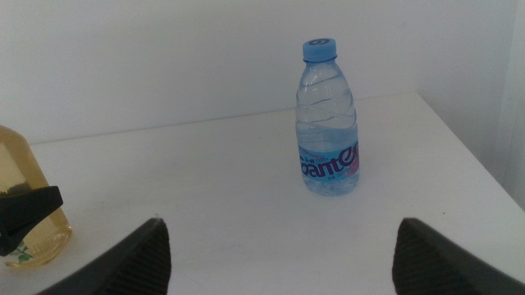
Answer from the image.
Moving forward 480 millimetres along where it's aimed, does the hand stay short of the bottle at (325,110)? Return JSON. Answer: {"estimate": false}
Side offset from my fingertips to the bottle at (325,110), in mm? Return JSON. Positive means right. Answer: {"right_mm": 56}
